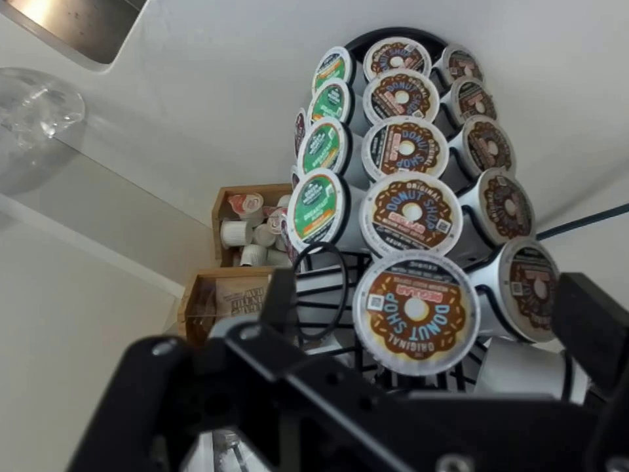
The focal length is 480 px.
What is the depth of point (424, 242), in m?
0.233
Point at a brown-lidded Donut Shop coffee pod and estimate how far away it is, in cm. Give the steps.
Location: (401, 92)
Opposite edges: (363, 97), (437, 94)
Size in the image = √((437 − 363)² + (97 − 94)²) = 74 px
Real size ≈ 5.0 cm
Depth = focal length × real size / size in the image = 480 × 5.0 / 74 = 32.4 cm
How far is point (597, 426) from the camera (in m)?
0.078
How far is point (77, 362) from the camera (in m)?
0.452
